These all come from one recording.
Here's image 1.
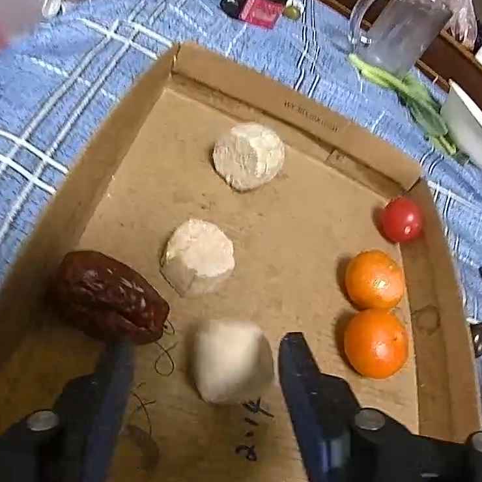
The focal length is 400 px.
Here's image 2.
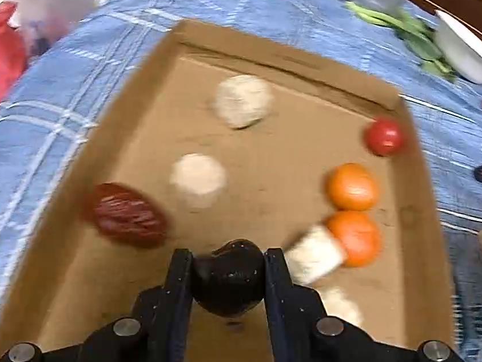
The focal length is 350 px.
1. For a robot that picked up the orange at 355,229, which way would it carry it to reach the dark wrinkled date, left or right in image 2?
Left
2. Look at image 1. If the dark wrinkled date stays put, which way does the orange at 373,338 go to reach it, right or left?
Left
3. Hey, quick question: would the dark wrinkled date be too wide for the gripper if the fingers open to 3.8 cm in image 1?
No
